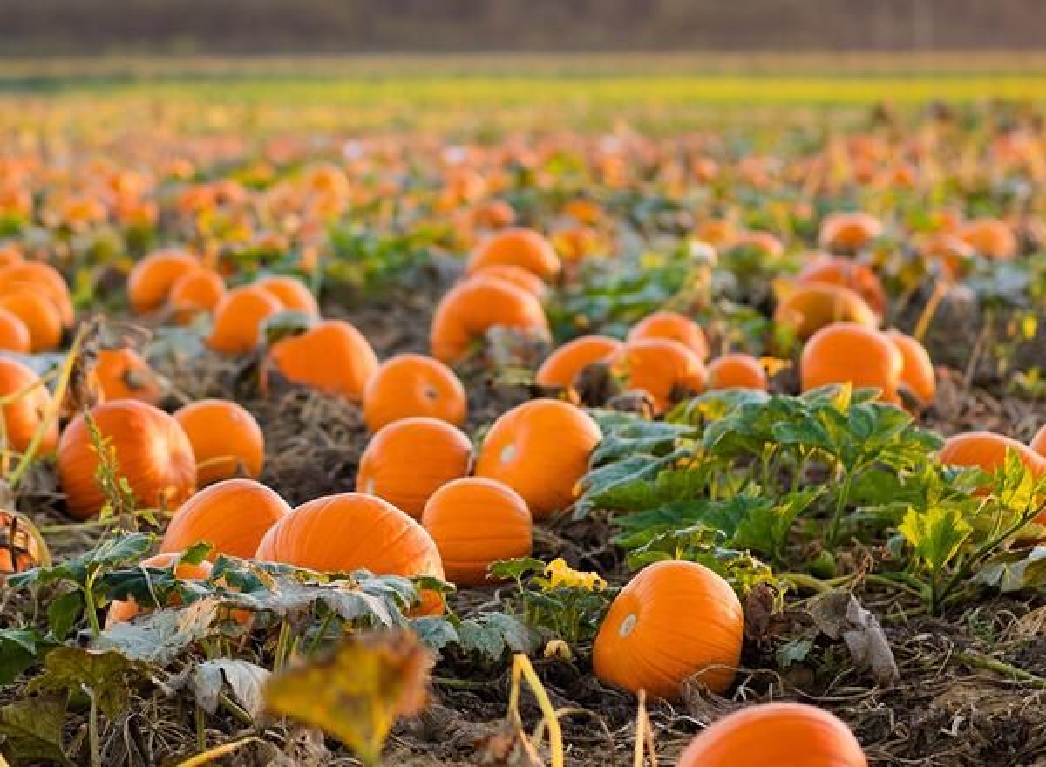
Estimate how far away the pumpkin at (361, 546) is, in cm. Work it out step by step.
Endpoints: (261, 541), (443, 605)
Real span ≈ 37.7 cm
Apparent span = sqrt((443 - 261)^2 + (605 - 541)^2) = 193 px
Focal length ≈ 1520 px
Distance from the camera = focal length * real span / apparent span = 1520 * 37.7 / 193 = 296.9 cm
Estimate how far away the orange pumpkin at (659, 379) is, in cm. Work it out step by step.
Endpoints: (613, 365), (704, 365)
Real span ≈ 27.5 cm
Apparent span = 704 - 613 = 91 px
Distance from the camera = focal length * real span / apparent span = 1520 * 27.5 / 91 = 459.3 cm
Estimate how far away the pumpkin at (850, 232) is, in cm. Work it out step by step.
Endpoints: (819, 232), (883, 232)
Real span ≈ 32.0 cm
Apparent span = 883 - 819 = 64 px
Distance from the camera = focal length * real span / apparent span = 1520 * 32.0 / 64 = 760.0 cm
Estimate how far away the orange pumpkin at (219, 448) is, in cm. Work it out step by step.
Endpoints: (181, 428), (261, 428)
Real span ≈ 22.4 cm
Apparent span = 261 - 181 = 80 px
Distance from the camera = focal length * real span / apparent span = 1520 * 22.4 / 80 = 425.6 cm
